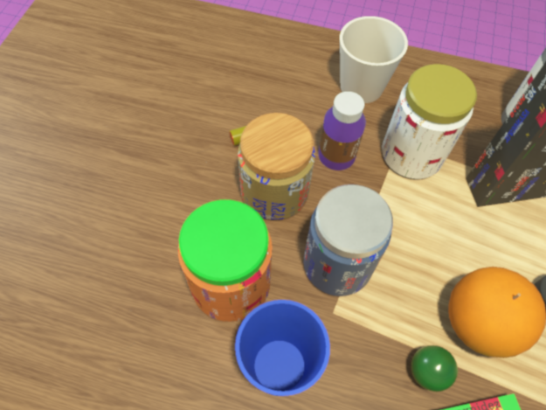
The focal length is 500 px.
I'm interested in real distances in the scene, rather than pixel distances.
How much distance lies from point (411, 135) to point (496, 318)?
0.627 ft

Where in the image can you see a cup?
(282, 347)

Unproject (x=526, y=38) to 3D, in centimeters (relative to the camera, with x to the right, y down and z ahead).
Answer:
(77.2, -50.6, 152.5)

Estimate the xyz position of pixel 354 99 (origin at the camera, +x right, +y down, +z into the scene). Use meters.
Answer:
(0.082, -0.106, 0.503)

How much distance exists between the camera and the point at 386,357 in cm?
47.2

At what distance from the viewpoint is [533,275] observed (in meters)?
0.514

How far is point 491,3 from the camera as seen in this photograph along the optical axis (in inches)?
62.92

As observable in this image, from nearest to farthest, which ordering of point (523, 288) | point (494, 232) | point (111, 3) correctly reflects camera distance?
point (523, 288) → point (494, 232) → point (111, 3)

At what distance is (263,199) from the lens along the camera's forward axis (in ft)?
1.634

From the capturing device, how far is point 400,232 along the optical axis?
0.534 meters

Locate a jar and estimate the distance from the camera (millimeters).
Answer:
(226, 259), 396 millimeters

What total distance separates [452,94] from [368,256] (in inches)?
7.28

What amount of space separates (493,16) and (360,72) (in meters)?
1.249

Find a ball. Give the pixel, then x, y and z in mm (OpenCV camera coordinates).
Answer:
[434,368], at (139, 140, 430)

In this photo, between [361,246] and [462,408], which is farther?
[462,408]

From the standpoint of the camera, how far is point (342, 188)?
17.03 inches

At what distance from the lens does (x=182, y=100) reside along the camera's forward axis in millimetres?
614

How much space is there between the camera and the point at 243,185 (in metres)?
0.509

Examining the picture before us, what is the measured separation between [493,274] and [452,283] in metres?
0.071

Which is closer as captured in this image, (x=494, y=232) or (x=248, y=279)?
(x=248, y=279)
